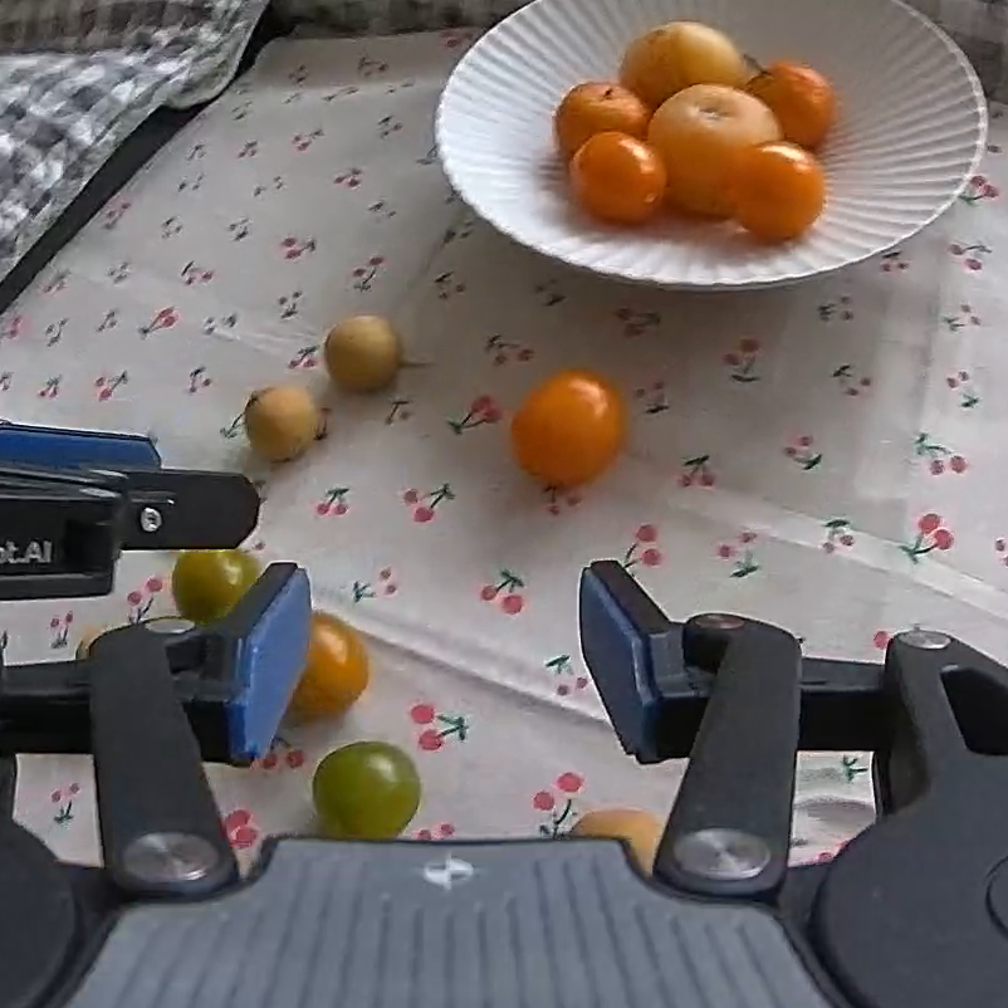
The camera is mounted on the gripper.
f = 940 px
Any idea how wide the orange fruit seen at (569, 426) is in cm? A rough figure will do. Use a full sentence.
The real-world width of the orange fruit seen at (569, 426) is close to 4cm.

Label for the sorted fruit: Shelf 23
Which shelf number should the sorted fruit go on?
Shelf 23

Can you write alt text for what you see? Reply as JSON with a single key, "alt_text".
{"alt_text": "A robot gripper over a cherry-print cloth scattered with small round fruit, with more fruit in a ribbed white dish"}

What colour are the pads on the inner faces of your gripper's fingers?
Blue

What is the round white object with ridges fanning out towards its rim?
A ribbed plate or shallow bowl

